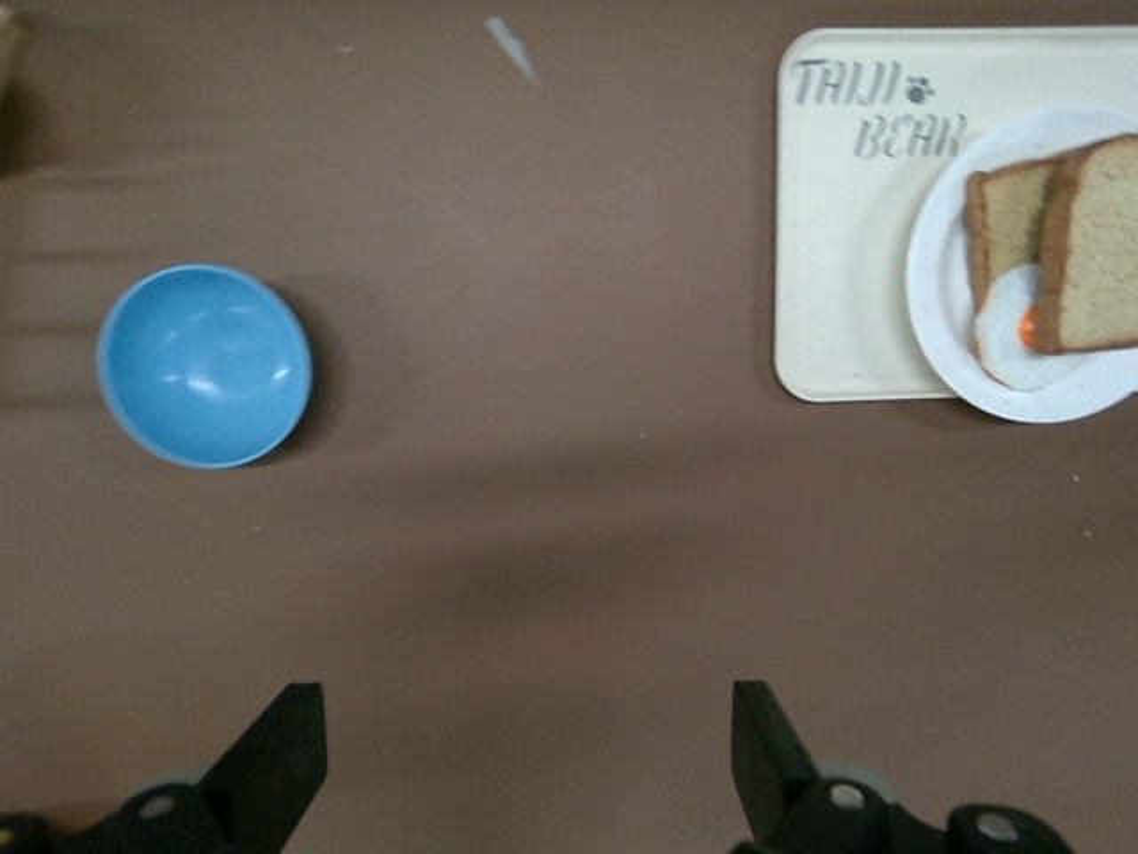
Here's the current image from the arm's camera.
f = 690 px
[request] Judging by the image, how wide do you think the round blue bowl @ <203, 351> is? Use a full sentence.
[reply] The width across the round blue bowl @ <203, 351> works out to 13.8 cm.
